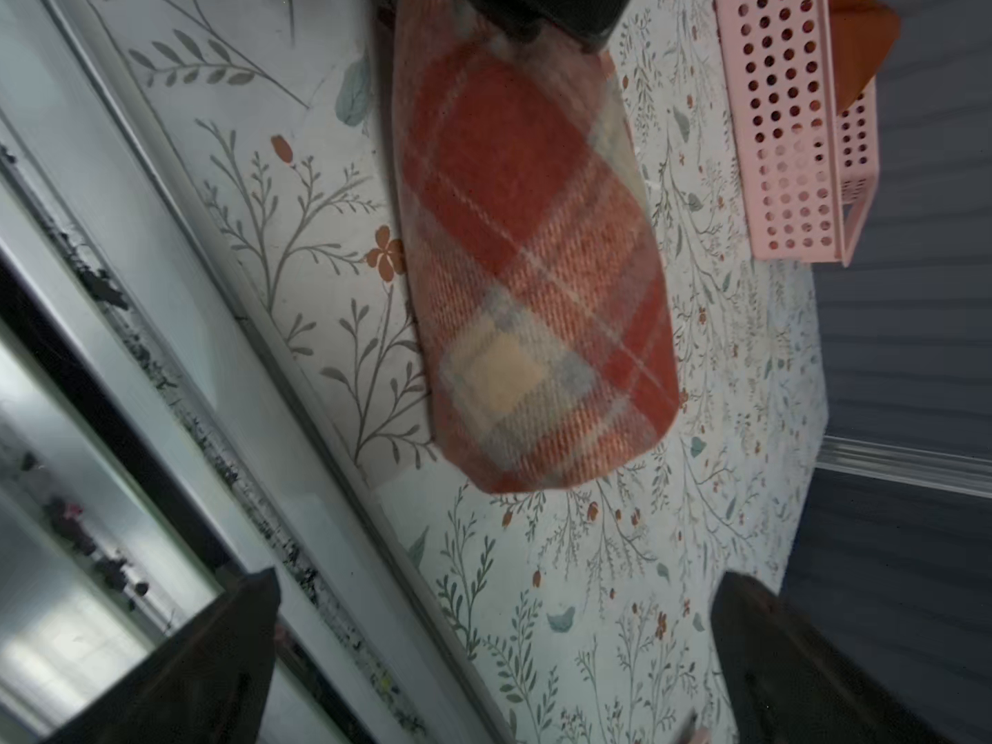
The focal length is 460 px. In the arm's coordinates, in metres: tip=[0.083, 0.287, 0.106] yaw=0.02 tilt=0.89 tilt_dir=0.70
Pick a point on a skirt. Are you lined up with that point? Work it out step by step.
Skirt: at (535, 252)
Spot straight below the gripper: (319, 495)
Gap right in the picture ≈ 0.036 m
Gap up in the picture ≈ 0.077 m
Picture right, in the arm's axes = (cos(yaw), sin(yaw)) = (cos(0.02), sin(0.02)) = (1.000, 0.020)
Picture up, in the arm's axes = (-sin(yaw), cos(yaw)) = (-0.020, 1.000)
Move = gap right · picture right + gap up · picture up = 0.036 · (1.000, 0.020) + 0.077 · (-0.020, 1.000) = (0.034, 0.078) m
Goal = tip + move = (0.083, 0.287) + (0.034, 0.078) = (0.117, 0.365) m
Length of the move = √(0.034² + 0.078²) = 0.085 m
Lined up (within 0.02 m)? 0.085 ≥ 0.02, so no
